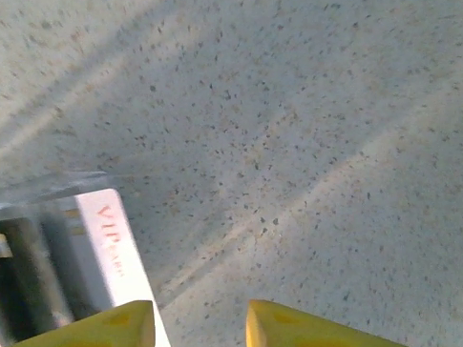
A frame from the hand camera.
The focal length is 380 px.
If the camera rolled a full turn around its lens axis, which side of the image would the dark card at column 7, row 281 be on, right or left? left
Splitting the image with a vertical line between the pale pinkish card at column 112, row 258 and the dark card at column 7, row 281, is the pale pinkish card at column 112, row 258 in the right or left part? right
